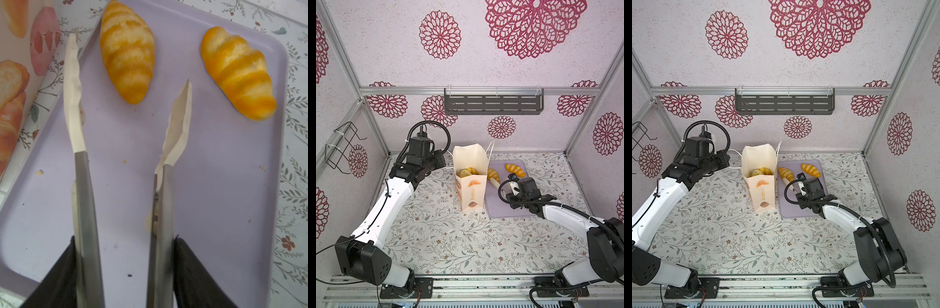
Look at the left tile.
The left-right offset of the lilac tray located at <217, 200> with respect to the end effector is 10.2 centimetres to the right.
